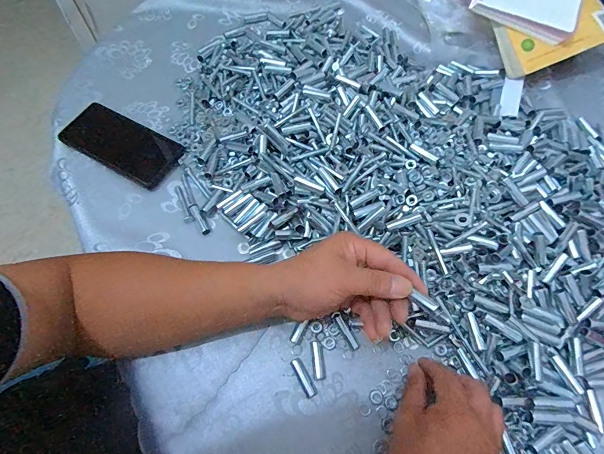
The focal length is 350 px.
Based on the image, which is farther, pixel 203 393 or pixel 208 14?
pixel 208 14

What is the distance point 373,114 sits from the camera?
0.468 meters

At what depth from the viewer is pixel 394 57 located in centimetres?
56.0

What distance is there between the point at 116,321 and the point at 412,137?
0.397 m

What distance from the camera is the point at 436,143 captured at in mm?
449

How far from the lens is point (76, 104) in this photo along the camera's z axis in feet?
1.721

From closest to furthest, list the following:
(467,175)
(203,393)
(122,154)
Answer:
(203,393) → (467,175) → (122,154)

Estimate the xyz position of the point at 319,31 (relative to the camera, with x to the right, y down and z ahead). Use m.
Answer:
(0.029, -0.329, 0.586)

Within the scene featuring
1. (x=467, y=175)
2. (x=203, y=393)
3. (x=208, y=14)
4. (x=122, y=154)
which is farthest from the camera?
(x=208, y=14)

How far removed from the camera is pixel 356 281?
11.88 inches

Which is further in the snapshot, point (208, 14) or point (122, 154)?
point (208, 14)

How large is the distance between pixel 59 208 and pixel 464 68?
1.315 meters

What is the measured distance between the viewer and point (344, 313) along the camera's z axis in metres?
0.386

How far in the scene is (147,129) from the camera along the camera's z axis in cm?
49.4

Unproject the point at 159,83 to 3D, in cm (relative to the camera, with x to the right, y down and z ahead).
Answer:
(-21.6, -21.7, 52.9)

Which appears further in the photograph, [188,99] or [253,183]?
[188,99]

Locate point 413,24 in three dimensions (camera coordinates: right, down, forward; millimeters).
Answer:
(195, -355, 613)

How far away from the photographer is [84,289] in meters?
0.314

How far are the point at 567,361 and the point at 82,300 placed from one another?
1.597ft

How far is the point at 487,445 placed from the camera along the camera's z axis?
283 millimetres

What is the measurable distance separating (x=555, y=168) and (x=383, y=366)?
1.097 ft

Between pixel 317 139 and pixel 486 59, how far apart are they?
12.63 inches

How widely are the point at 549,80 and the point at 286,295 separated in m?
0.560
